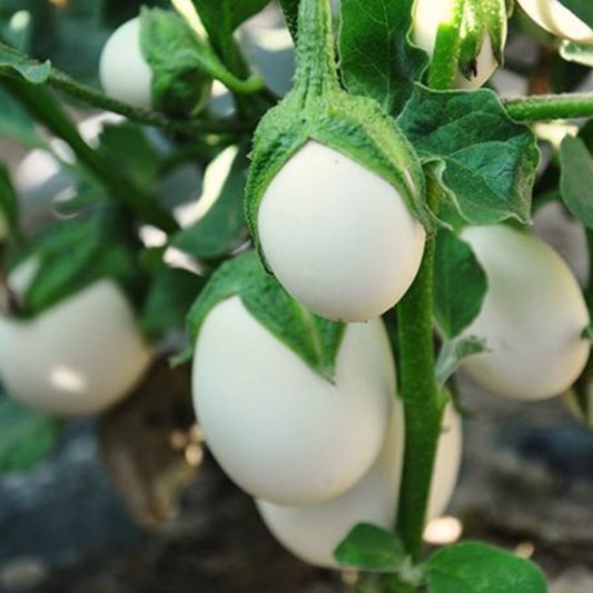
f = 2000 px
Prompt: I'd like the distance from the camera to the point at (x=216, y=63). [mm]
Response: 493 millimeters

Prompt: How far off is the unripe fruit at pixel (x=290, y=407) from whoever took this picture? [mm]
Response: 498 millimeters

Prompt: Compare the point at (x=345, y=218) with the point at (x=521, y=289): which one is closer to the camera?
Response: The point at (x=345, y=218)

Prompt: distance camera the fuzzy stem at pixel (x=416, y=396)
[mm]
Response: 493 millimeters

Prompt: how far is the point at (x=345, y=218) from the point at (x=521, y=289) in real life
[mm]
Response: 119 millimeters

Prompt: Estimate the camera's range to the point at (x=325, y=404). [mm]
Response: 501 millimeters

